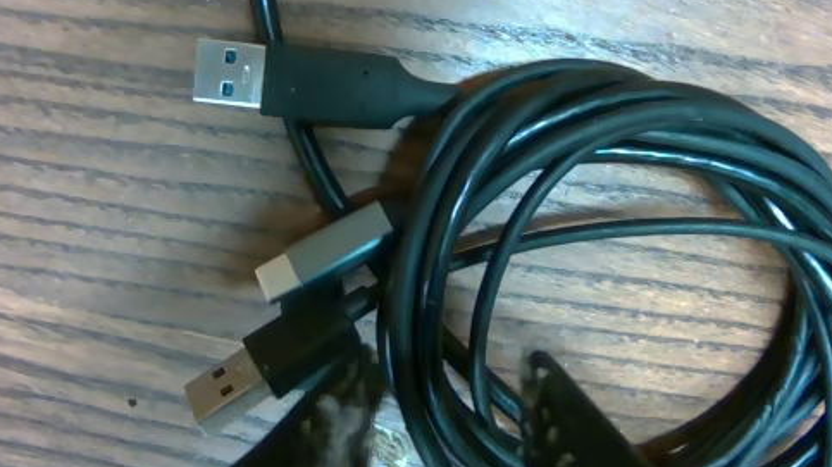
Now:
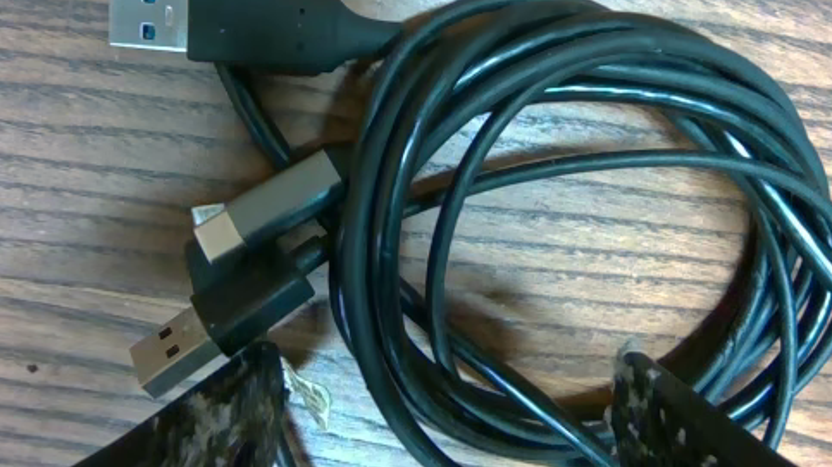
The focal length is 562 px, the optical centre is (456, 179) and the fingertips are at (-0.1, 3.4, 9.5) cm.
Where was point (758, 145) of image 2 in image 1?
[798, 213]
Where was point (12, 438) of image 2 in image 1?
out of view
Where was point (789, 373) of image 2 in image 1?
out of view
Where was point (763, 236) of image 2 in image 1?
[805, 303]
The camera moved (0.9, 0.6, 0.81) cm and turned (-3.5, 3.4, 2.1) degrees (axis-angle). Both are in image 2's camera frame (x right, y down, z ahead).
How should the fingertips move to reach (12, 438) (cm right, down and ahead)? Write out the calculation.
Same point in image 1: out of view, so can't triangulate
Depth: about 11.2 cm
Right of the camera: about -9.0 cm
Down from the camera: about 5.2 cm
Offset = (right, down, depth) - fingertips = (-9.0, 5.2, 11.2) - (-0.1, 3.4, 9.5) = (-8.9, 1.8, 1.7) cm
Between the fingers? no
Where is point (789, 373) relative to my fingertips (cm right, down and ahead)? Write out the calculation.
Same point in image 1: out of view, so can't triangulate
Depth: about 13.4 cm
Right of the camera: about 8.1 cm
Down from the camera: about 4.7 cm
Offset = (right, down, depth) - fingertips = (8.1, 4.7, 13.4) - (-0.1, 3.4, 9.5) = (8.2, 1.3, 3.9) cm
Between the fingers? no
